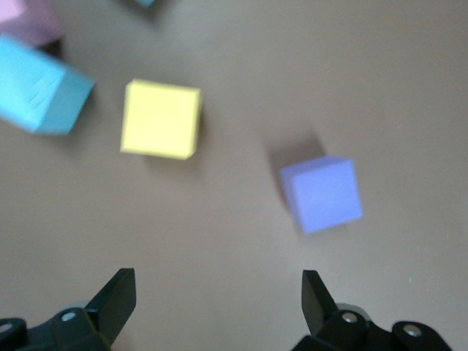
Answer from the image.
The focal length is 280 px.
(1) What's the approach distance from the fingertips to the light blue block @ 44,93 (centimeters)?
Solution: 9.6
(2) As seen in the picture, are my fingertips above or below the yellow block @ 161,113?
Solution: below
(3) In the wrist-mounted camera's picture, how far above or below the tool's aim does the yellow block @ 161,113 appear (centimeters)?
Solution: up by 11.2
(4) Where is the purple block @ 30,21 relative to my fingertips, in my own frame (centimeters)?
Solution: left by 17.5, up by 19.5 and forward by 10.7
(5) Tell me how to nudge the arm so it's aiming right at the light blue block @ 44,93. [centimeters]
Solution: left by 15.9 and up by 13.0
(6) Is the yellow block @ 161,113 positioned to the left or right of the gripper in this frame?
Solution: left
